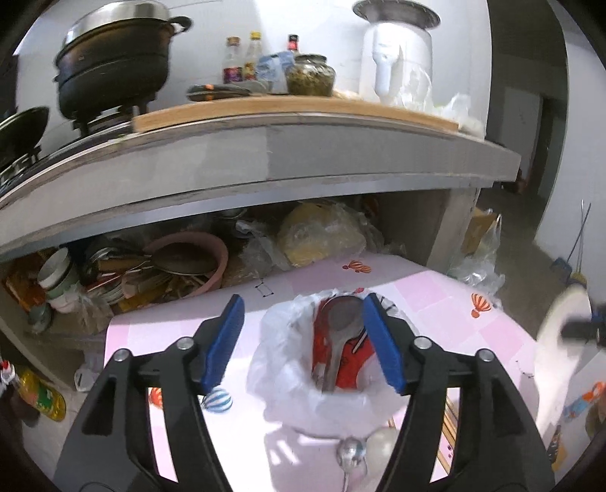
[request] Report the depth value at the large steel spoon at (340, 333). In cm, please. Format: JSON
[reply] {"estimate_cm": 21.2}
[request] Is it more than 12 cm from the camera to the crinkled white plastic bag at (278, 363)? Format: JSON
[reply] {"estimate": true}
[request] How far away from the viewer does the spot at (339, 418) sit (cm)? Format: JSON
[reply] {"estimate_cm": 12.2}
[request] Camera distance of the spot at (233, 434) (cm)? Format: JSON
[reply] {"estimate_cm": 20.3}
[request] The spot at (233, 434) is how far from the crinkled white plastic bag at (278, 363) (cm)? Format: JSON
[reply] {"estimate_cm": 17.8}
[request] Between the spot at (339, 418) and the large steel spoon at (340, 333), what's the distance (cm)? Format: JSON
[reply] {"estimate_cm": 9.6}
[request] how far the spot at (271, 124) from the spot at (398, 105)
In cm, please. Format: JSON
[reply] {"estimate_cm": 36.1}
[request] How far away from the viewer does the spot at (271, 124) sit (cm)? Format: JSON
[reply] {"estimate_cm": 19.9}
